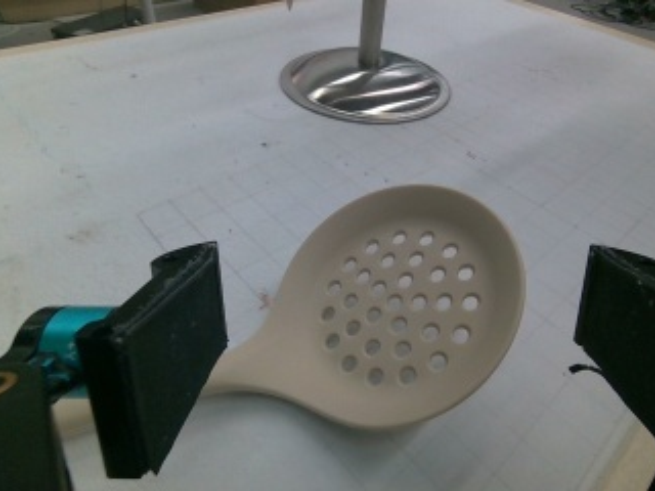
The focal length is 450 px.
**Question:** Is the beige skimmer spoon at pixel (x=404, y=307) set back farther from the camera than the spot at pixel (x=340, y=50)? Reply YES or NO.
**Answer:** NO.

